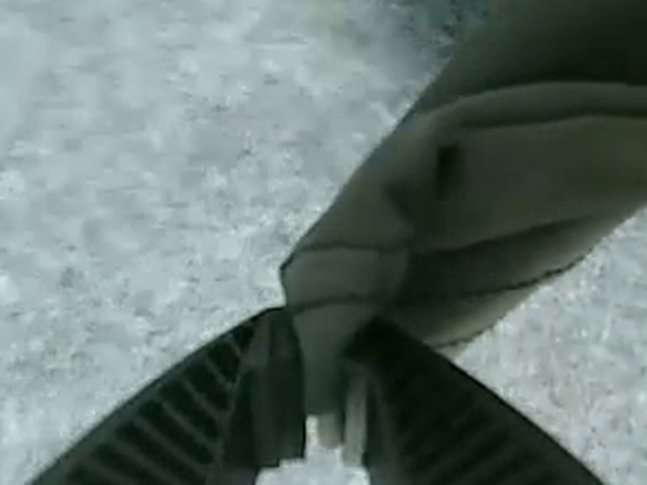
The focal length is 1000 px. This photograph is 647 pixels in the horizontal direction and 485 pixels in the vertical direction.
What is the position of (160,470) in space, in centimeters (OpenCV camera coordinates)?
(-1.6, 2.3, 10.2)

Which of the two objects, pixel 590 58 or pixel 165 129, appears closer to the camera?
pixel 590 58

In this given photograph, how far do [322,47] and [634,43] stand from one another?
0.174 feet

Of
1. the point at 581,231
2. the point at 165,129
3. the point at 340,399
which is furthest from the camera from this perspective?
the point at 165,129

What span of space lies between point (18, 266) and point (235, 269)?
4.5 cm

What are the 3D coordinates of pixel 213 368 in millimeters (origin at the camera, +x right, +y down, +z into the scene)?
(-13, 15, 120)

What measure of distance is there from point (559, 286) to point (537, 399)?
2.3 cm

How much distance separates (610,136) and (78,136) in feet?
0.320

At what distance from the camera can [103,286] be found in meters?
0.199

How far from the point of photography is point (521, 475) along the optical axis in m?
0.100

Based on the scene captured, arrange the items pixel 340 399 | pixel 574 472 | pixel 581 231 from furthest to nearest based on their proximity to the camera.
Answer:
pixel 581 231 > pixel 340 399 > pixel 574 472

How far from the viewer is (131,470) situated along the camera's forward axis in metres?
0.102

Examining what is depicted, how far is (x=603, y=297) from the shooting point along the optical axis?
0.568 ft

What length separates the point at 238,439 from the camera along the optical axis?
0.369 feet

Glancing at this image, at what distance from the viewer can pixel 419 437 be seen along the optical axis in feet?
0.356

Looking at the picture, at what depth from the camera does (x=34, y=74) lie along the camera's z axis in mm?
186

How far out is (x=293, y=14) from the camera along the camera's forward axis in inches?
6.66

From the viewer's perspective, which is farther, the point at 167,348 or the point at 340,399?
the point at 167,348

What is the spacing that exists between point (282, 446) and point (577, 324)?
0.073 metres

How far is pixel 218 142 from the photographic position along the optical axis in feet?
0.596

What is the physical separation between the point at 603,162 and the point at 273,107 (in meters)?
0.059

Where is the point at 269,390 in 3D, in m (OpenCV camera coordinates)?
(-0.006, 0.017, 0.120)

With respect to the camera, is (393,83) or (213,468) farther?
(393,83)
